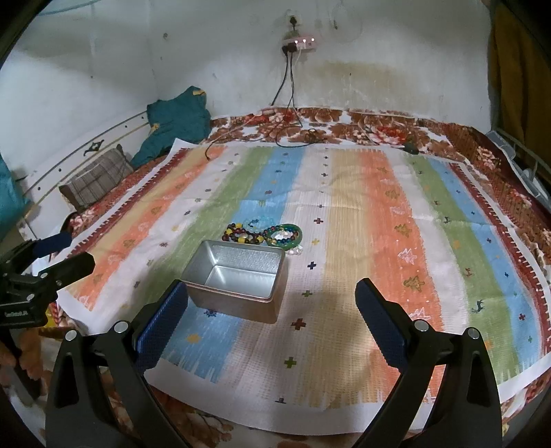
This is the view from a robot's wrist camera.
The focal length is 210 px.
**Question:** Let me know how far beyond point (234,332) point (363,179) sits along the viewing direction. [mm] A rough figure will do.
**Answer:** Approximately 287 millimeters.

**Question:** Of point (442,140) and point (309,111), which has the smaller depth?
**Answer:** Point (442,140).

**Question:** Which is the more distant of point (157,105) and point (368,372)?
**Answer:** Point (157,105).

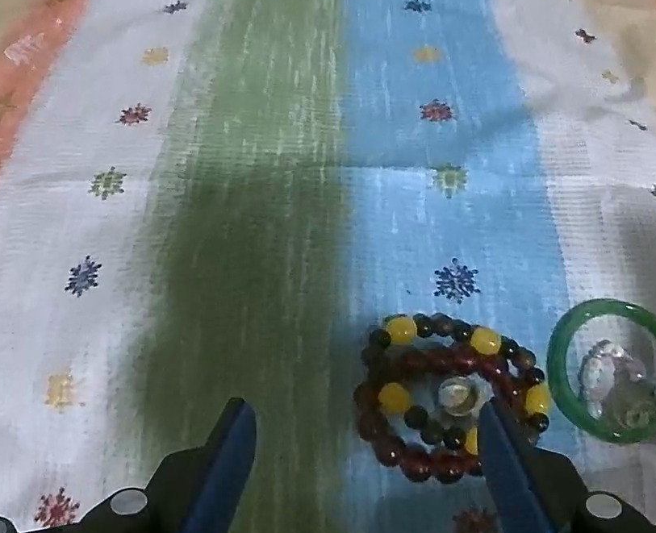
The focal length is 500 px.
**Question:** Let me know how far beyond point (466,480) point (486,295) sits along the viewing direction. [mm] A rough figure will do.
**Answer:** Approximately 39 millimeters.

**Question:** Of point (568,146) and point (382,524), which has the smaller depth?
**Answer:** Point (382,524).

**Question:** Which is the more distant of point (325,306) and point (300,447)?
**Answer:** Point (325,306).

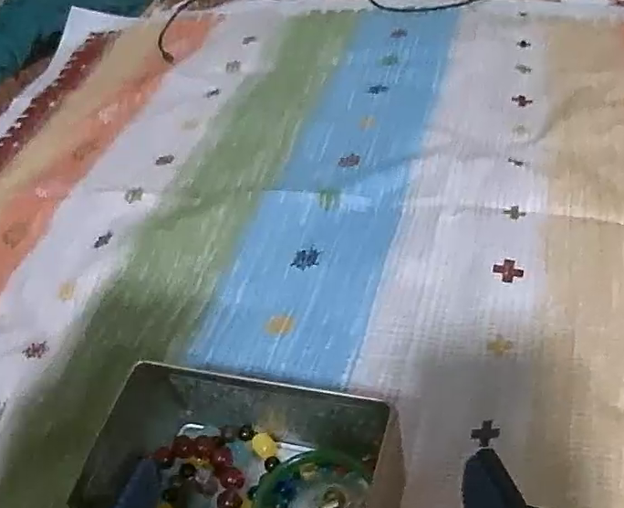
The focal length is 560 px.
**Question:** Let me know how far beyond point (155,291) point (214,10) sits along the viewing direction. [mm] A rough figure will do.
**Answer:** Approximately 397 millimeters.

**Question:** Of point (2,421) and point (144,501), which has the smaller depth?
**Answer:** Point (144,501).

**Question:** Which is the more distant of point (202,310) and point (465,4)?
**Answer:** Point (465,4).

